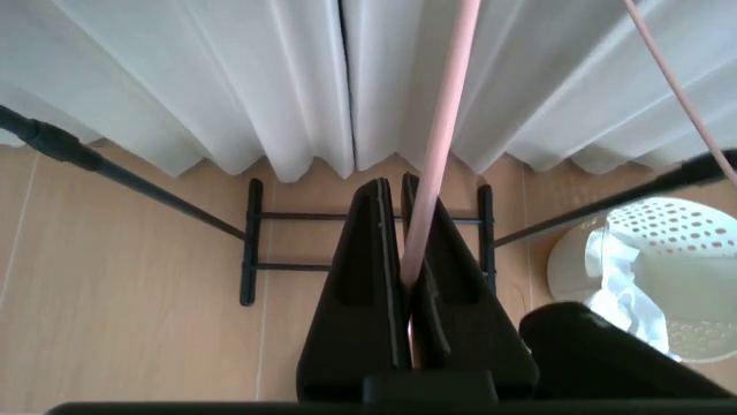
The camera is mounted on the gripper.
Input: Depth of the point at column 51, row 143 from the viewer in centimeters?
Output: 39
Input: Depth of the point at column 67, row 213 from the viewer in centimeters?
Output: 125
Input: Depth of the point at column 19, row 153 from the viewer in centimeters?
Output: 131
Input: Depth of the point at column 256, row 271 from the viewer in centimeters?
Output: 119
